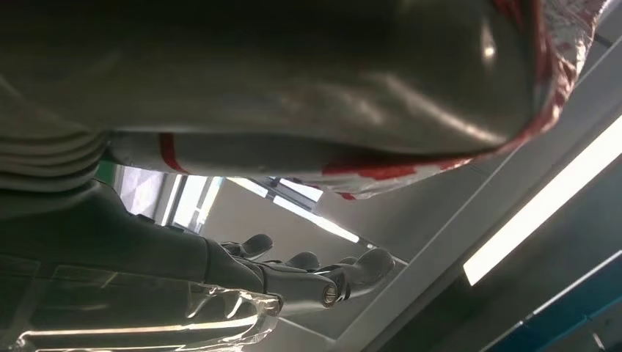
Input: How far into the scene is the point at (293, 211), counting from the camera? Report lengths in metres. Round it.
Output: 3.4
